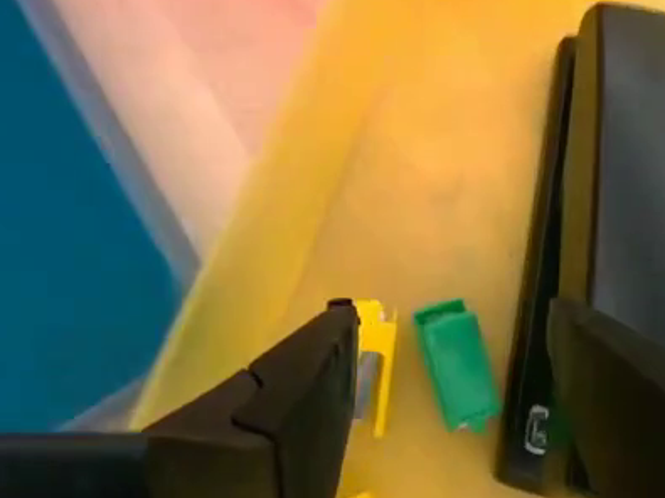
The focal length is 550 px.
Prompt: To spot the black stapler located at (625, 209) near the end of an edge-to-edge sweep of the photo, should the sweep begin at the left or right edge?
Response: Left.

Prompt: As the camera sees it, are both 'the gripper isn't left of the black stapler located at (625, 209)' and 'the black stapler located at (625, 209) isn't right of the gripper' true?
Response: No.

